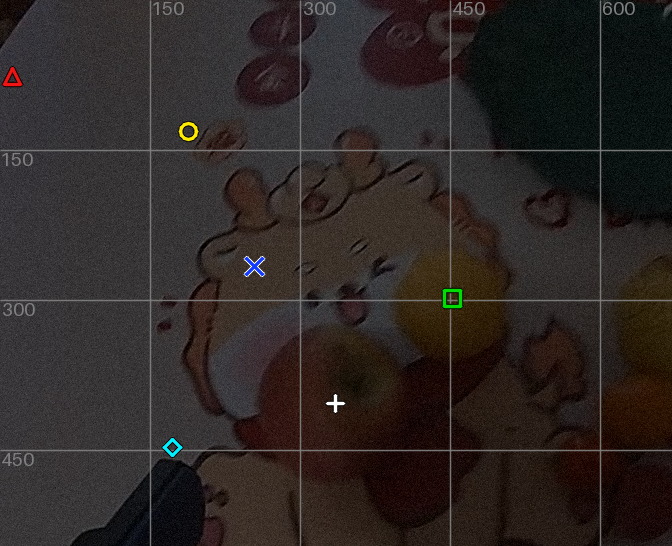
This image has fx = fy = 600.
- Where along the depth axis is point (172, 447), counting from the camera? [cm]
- 28.1 cm
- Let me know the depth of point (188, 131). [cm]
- 39.8 cm
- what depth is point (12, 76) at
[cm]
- 47.6 cm
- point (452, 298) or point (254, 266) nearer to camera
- point (452, 298)
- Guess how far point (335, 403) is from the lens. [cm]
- 22.7 cm
